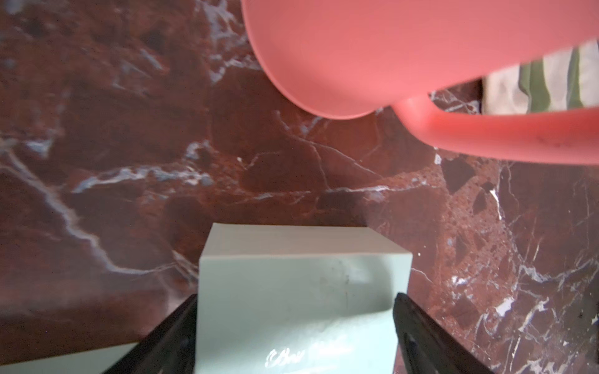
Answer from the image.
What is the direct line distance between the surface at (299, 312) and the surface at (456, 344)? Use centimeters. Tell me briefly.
Close to 5.3 centimeters.

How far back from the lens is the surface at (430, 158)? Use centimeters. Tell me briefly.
About 13.8 centimeters from the camera.

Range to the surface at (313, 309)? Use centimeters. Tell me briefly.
Its depth is about 8.6 centimeters.

